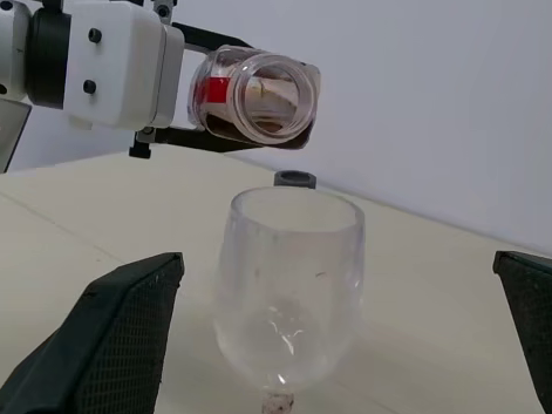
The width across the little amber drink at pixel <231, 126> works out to 4 centimetres.
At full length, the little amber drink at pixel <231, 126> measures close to 6 centimetres.
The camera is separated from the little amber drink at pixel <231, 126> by 21 centimetres.
